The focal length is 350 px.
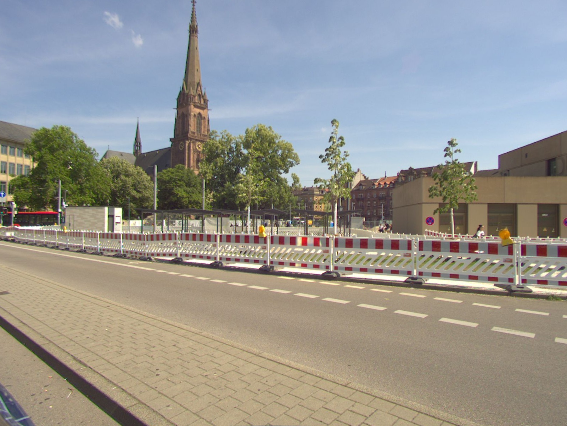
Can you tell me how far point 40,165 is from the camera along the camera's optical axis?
71935 mm

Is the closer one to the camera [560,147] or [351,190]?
[351,190]

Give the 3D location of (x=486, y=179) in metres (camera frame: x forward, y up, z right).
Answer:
(23.18, 2.12, 13.07)

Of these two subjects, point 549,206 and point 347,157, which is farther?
point 549,206

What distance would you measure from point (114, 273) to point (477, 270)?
12715mm

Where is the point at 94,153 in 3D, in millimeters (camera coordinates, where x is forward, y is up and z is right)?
(73984, 12173, -40328)

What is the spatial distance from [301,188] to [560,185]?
165 ft

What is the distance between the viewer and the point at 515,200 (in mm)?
23029

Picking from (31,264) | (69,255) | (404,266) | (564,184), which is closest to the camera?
(31,264)

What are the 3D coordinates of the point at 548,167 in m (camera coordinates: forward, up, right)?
(25.40, 3.15, 18.57)

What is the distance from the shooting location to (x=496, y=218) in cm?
2339

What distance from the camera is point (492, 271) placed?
1293cm

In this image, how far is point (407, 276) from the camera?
29.6ft

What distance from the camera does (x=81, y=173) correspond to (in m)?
70.0

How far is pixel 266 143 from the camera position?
225 feet

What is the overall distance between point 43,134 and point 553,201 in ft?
263

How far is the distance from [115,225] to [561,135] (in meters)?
35.1

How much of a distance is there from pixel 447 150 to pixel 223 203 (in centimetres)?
5844

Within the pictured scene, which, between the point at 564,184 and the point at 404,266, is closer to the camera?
the point at 404,266

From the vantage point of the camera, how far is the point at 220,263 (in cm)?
1444

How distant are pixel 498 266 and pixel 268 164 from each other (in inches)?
2210

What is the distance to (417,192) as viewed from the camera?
24.5m

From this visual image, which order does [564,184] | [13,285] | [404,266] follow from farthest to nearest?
[564,184] > [404,266] > [13,285]
